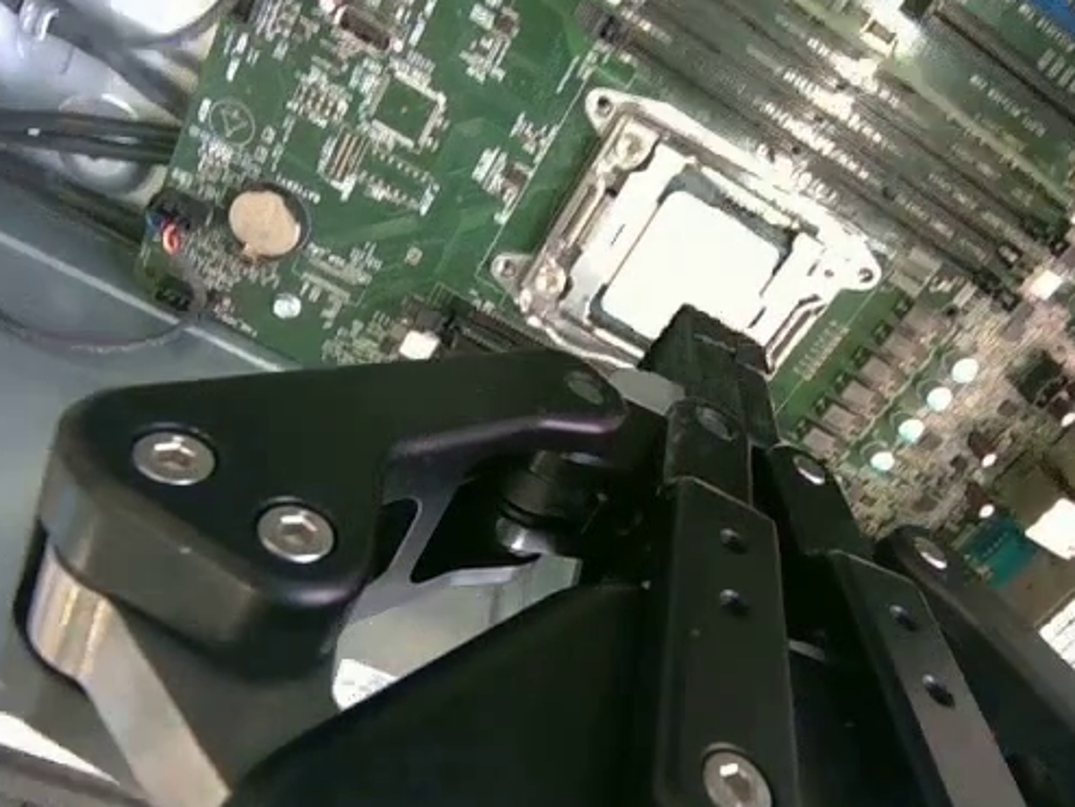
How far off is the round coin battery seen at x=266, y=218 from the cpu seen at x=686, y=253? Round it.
Approximately 5 inches
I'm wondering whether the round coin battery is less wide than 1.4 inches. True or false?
True
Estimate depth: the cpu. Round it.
Approximately 10 inches
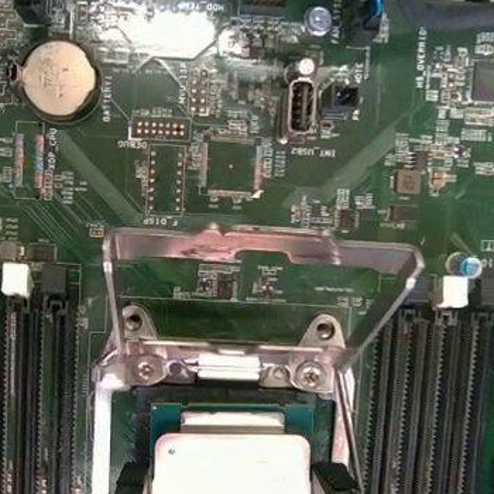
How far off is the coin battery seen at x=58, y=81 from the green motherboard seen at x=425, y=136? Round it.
Approximately 4 inches
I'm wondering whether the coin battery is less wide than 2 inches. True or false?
True
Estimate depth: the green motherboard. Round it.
Approximately 6 inches
